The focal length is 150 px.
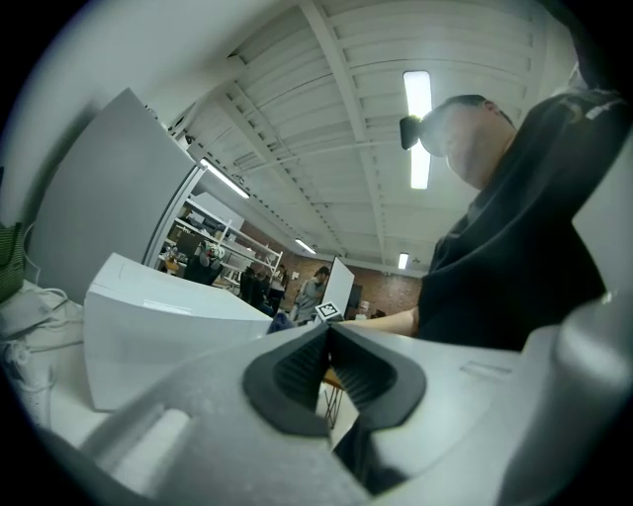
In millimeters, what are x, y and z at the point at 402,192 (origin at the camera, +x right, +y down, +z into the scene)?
(1273, -944, 2112)

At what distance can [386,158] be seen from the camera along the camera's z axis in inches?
65.59

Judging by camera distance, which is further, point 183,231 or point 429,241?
point 429,241

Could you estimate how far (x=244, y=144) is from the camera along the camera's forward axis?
2037 millimetres

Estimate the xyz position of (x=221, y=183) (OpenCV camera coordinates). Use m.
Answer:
(-2.426, -1.662, 3.048)

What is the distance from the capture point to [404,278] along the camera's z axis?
4451 millimetres

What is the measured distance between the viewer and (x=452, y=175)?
1443 mm

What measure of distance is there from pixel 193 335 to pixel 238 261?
16.117ft

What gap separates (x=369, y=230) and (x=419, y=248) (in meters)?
1.482

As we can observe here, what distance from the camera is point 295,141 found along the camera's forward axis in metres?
1.828

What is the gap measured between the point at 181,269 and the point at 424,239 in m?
4.522

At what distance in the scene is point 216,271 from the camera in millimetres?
1816

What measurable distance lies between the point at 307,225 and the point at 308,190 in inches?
60.60

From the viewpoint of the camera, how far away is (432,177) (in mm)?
1624

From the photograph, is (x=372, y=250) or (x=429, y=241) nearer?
(x=429, y=241)

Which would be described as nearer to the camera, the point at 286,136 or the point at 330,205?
the point at 286,136

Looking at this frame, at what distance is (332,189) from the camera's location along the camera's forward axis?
2.600m
